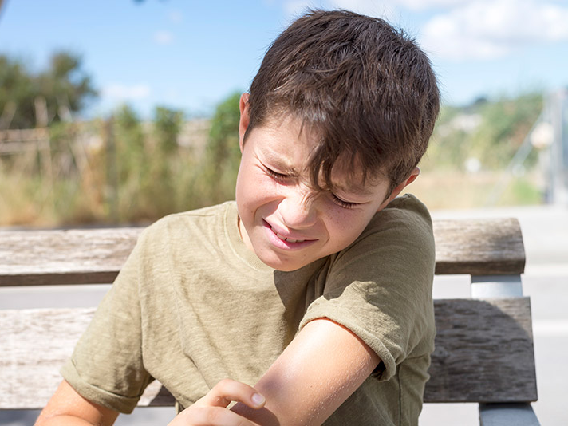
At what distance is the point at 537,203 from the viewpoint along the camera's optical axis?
11.1 metres

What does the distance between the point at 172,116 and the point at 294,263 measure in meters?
9.92

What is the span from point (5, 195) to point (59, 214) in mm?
1046

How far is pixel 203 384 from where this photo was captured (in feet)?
3.95

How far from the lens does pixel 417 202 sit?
1216mm

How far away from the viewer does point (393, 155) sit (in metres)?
0.96

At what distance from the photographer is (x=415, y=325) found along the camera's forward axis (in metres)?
1.04

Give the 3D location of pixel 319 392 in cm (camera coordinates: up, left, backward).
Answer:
(-27, -5, -94)

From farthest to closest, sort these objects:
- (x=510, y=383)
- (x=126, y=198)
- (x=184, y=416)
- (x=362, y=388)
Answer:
(x=126, y=198) → (x=510, y=383) → (x=362, y=388) → (x=184, y=416)

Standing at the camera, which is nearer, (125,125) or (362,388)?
(362,388)

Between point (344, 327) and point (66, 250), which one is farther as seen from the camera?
point (66, 250)

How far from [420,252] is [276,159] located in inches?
11.9

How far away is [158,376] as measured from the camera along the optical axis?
1225 mm

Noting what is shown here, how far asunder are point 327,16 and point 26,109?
91.5 ft

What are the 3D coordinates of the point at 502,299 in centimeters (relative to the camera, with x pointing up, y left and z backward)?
(-20, -49, -142)

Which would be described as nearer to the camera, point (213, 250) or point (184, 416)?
point (184, 416)

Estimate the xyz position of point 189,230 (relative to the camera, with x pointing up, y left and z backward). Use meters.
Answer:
(-0.03, 0.19, -1.29)

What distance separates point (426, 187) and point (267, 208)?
10699mm

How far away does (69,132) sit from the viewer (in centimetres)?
1124

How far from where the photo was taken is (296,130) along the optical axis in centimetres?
94

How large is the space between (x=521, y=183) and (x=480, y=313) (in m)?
10.5

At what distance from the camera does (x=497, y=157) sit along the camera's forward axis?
40.9 ft

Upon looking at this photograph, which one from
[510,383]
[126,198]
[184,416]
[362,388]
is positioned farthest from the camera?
[126,198]
